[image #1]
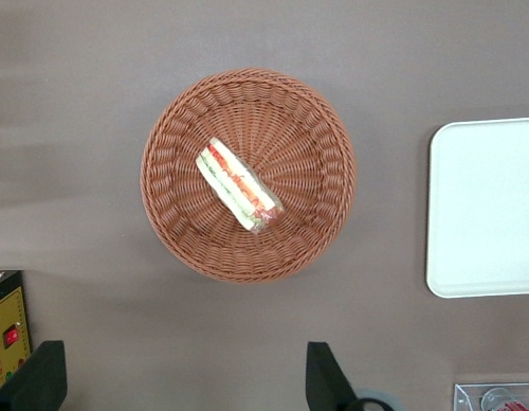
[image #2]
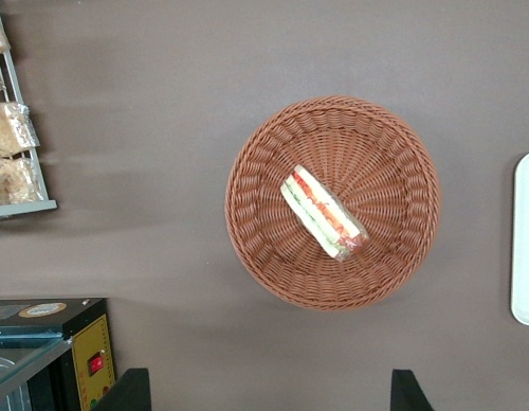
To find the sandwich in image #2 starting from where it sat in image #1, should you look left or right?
Right
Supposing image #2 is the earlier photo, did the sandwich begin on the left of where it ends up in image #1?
No
